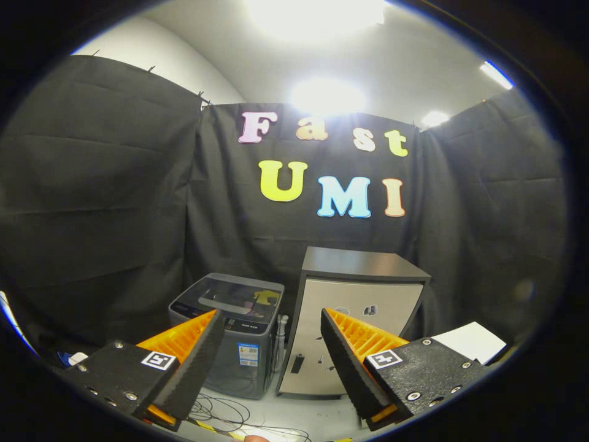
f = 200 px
nearer item, the point at [405, 239] vs the beige cabinet at [315, 318]: The beige cabinet at [315, 318].
the point at [435, 220] depth from viewpoint: 1.09 m.
3D dist the point at [257, 181] to the point at [340, 143]: 0.67 m.
depth of the point at [340, 143]: 1.32 m.
viewer distance to the point at [291, 206]: 1.31 m.
